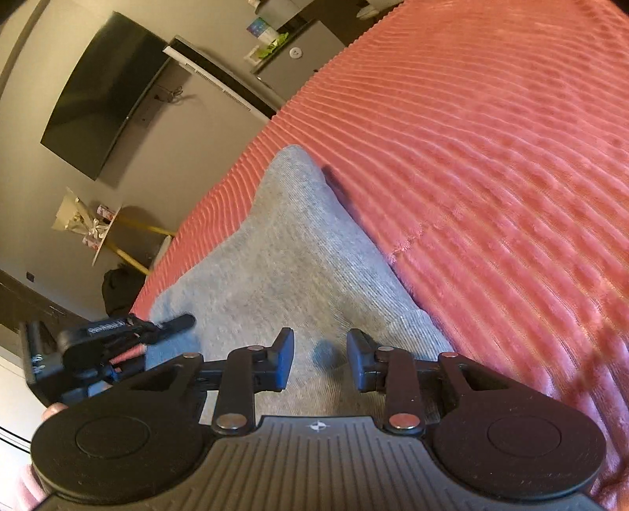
**Question:** Which one's nearer, the spot at pixel 560,234 or the spot at pixel 294,31?
**Answer:** the spot at pixel 560,234

**Question:** What's the camera's distance to the spot at pixel 446,218?
**Answer:** 16.1 cm

**Question:** Could you figure out which of the spot at pixel 157,61 and the spot at pixel 190,367 is farther away?
**Answer:** the spot at pixel 157,61

**Question:** Tell me the distance from the viewpoint to the spot at pixel 152,241.
**Answer:** 194.5 cm

**Question:** Length of the straight line joining the spot at pixel 446,218 and the spot at pixel 157,61?
**Answer:** 186.6 cm

**Question:** Based on this photo, what's the distance between the spot at pixel 294,31 and the spot at pixel 356,268?
**Answer:** 150.1 cm

**Question:** distance from camera to the spot at pixel 356,268?
**Answer:** 15.2 cm

**Question:** From the spot at pixel 190,367, how far is the spot at pixel 152,241?
**Answer:** 227.0 cm

